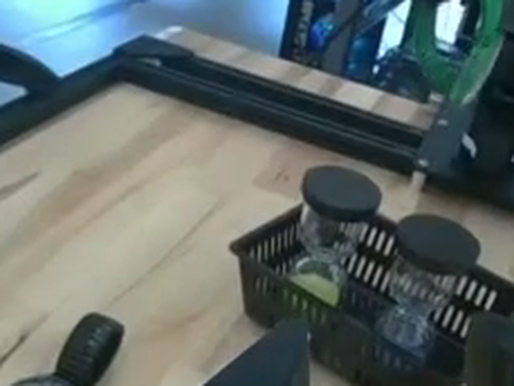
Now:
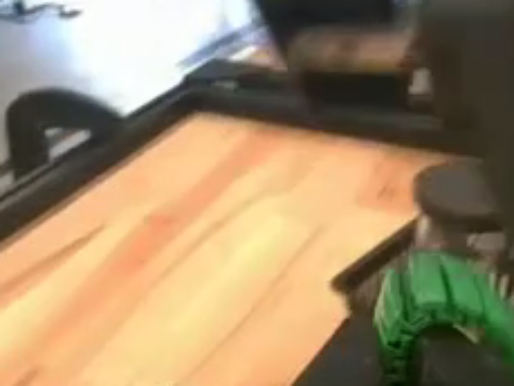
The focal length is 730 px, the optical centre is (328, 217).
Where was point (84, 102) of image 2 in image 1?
[24, 60]
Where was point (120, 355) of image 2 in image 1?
[48, 284]
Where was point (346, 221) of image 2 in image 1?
[245, 197]
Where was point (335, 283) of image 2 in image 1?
[233, 247]
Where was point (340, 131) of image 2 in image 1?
[249, 118]
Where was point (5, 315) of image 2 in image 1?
out of view
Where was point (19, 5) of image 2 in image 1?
out of view
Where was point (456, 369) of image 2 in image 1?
on the gripper
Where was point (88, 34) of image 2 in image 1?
out of view
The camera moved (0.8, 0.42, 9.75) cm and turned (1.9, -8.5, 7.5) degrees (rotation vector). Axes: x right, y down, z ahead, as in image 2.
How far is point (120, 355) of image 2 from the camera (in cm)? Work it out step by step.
In image 1: (48, 284)
Lens distortion: small
Corrected for the turn = (48, 284) rotated by (-1.9, 8.5, -7.5) degrees = (177, 333)
Disparity in x = 177 - 120 = 57 px
Pixels from centre = 177 - 328 = -151 px
Depth = (focal length * move right - pixels from centre * move ahead) / disparity = (730 * 0.8 - (-151) * 9.75) / 57 = (584 - (-1472.25)) / 57 = 2056.25 / 57 = 36.1 cm
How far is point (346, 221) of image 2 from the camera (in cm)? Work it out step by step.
In image 1: (245, 197)
Lens distortion: small
Corrected for the turn = (245, 197) rotated by (-1.9, 8.5, -7.5) degrees = (353, 225)
Disparity in x = 353 - 346 = 7 px, too small to triangulate
Estimated depth ≈ 48.3 cm
